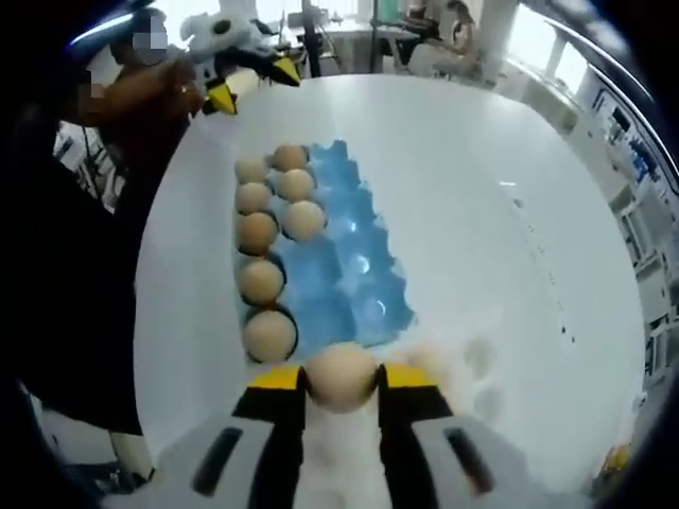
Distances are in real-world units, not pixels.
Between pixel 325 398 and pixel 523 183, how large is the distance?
421 mm

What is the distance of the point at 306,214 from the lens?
0.617 feet

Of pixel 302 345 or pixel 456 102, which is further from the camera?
pixel 456 102

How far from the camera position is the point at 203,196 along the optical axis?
26.9 cm

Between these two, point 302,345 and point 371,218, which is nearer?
point 302,345

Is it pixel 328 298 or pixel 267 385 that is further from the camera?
pixel 328 298

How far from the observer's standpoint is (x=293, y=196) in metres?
0.205

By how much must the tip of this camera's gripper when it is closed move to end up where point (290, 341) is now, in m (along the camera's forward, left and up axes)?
(0.029, 0.050, -0.005)

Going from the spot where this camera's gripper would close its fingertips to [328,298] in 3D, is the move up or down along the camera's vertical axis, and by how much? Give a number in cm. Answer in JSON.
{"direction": "up", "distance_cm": 2.5}

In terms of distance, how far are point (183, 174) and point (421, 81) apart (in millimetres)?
624

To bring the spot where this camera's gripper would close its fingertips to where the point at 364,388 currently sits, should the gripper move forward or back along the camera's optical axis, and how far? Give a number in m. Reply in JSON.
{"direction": "back", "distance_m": 0.034}

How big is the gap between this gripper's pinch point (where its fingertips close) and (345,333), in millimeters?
39

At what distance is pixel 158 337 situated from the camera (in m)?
0.186

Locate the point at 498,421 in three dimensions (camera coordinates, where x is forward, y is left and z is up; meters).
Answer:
(0.132, -0.150, -0.154)

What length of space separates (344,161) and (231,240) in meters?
0.160

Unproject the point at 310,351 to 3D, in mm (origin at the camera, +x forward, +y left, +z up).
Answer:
(160, 24, -69)

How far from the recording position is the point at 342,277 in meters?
0.179

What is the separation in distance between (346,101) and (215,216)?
33.4 centimetres

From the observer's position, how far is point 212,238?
0.779 ft

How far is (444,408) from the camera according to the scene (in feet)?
0.203

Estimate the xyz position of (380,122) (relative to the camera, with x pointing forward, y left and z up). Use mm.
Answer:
(326, -66, 238)

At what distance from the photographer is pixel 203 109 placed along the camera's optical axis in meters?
0.389

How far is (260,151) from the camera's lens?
30.1cm

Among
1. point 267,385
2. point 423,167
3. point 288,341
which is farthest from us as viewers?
point 423,167

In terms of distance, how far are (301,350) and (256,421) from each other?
4.14 inches

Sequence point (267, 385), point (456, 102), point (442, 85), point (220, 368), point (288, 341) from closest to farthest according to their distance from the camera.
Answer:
point (267, 385)
point (288, 341)
point (220, 368)
point (456, 102)
point (442, 85)

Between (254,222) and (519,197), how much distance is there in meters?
0.371
